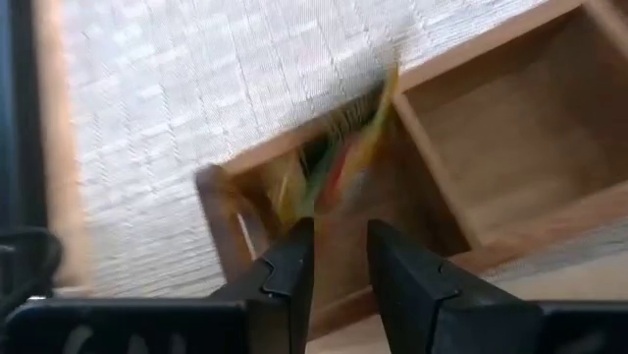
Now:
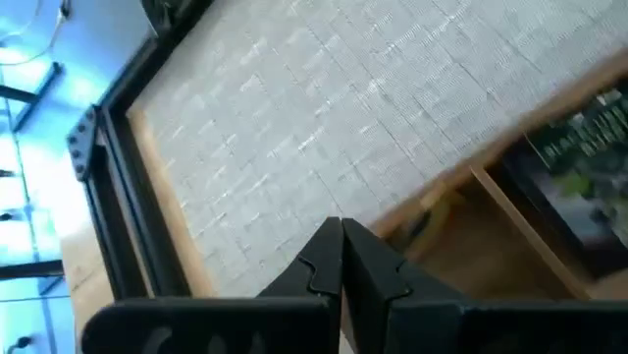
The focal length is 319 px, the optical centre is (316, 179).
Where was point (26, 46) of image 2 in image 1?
out of view
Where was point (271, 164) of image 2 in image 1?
[189, 33]
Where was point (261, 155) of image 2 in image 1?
[182, 22]
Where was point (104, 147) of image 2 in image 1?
out of view
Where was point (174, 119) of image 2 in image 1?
out of view
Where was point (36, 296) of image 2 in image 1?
out of view
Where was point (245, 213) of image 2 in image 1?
[145, 78]
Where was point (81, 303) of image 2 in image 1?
out of view
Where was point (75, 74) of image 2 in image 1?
out of view
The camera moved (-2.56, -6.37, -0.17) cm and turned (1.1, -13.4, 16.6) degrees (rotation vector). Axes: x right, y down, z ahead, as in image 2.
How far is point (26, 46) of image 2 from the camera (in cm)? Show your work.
In image 1: out of view, so can't triangulate
Depth by eye ≈ 264.1 cm
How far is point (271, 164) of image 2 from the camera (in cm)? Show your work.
In image 1: (189, 33)
Lens distortion: small
With the camera's turn undone = (189, 33) rotated by (-1.1, 13.4, -16.6) degrees = (237, 79)
Shift in y = 79 − 164 = -85 px
Pixels from centre = 79 − 179 = -100 px
Depth = (focal length × move down − pixels from centre × move ahead) ÷ shift = (319 × (-6.37) − (-100) × (-0.17)) ÷ (-85) = (-2032.03 − 17) ÷ (-85) = -2049.03 ÷ (-85) = 24.1 cm
